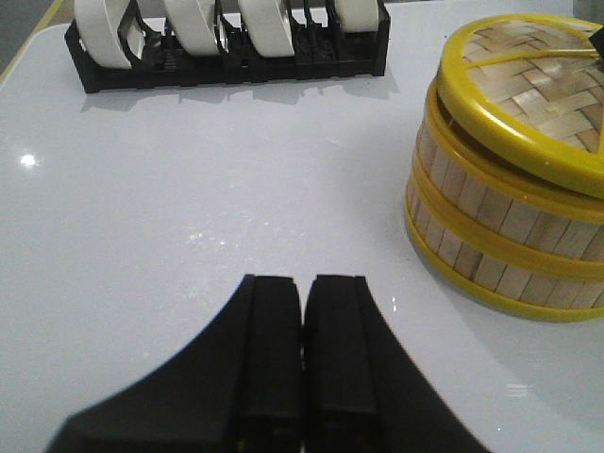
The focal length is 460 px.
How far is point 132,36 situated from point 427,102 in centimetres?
44.3

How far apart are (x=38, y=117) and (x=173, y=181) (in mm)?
229

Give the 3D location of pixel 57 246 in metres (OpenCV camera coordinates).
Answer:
(-0.226, 0.038, 0.429)

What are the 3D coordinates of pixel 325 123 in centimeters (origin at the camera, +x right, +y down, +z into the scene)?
(2.7, -10.0, 55.9)

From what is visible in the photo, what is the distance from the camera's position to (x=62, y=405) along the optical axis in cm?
32.8

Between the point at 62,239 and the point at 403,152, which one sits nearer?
the point at 62,239

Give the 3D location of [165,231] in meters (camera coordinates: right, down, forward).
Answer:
(-0.129, 0.025, 0.435)

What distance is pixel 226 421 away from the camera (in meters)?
0.063

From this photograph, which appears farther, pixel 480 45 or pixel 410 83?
pixel 410 83

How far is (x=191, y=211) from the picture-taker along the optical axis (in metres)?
0.453

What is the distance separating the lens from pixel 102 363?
34.9 cm

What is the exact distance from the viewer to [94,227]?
1.455 ft

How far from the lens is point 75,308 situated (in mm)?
383

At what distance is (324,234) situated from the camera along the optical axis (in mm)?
432

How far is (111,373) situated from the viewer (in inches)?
13.53

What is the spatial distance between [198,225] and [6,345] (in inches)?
6.97

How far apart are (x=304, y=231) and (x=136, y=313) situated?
0.161m

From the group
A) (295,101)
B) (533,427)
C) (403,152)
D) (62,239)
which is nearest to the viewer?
(533,427)

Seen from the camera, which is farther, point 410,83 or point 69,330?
point 410,83

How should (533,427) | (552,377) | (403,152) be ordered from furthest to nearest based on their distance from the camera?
(403,152) → (552,377) → (533,427)

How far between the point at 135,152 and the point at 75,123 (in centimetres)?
10.6

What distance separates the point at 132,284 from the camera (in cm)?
39.7

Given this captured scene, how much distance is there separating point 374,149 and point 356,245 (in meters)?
0.145
